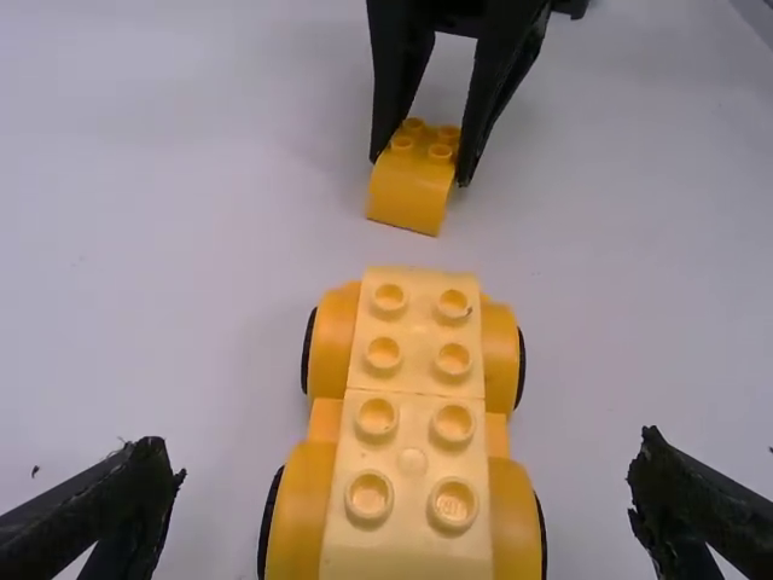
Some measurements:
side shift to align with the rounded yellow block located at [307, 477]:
2cm left.
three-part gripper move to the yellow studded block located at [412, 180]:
1cm right; 3cm up; 12cm forward.
